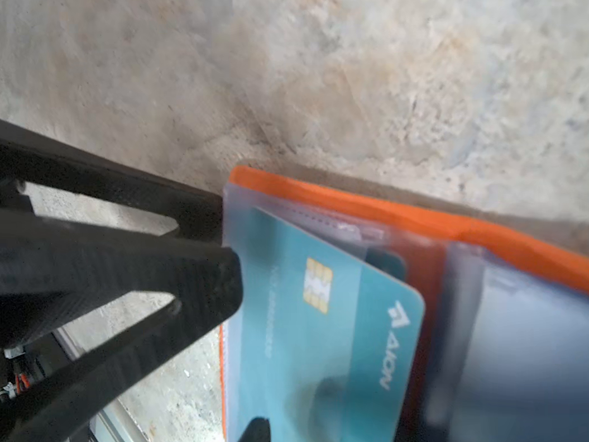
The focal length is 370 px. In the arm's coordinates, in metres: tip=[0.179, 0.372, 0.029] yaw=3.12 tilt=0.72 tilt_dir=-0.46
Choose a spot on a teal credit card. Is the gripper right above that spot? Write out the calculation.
Teal credit card: pixel (324, 355)
Where the gripper would land: (316, 438)
Error right in the image ≈ 0.004 m
Error up in the image ≈ 0.022 m
Image right, in the arm's axes = (cos(yaw), sin(yaw)) = (cos(3.12), sin(3.12)) = (-1.000, 0.022)
Image up, in the arm's axes = (-sin(yaw), cos(yaw)) = (-0.022, -1.000)
Move = error right × image right + error up × image up = 0.004 × (-1.000, 0.022) + 0.022 × (-0.022, -1.000) = (-0.004, -0.022) m
Goal = tip + move = (0.179, 0.372) + (-0.004, -0.022) = (0.175, 0.350) m
Length of the move = √((-0.004)² + (-0.022)²) = 0.022 m
Lined up (within 0.02 m)? 0.022 ≥ 0.02, so no
